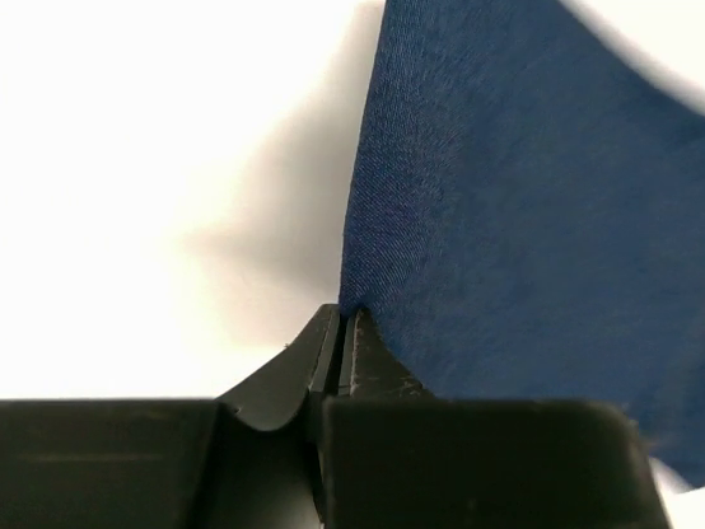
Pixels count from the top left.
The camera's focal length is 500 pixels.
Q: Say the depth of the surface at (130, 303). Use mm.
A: 298 mm or so.
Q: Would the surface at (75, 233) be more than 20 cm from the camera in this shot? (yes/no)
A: Yes
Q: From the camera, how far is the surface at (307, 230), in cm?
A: Close to 28.9 cm.
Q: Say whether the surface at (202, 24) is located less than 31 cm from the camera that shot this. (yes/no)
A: Yes
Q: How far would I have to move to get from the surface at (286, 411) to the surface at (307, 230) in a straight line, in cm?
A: Close to 21.9 cm.
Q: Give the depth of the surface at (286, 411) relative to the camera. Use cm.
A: Looks like 7.4 cm.
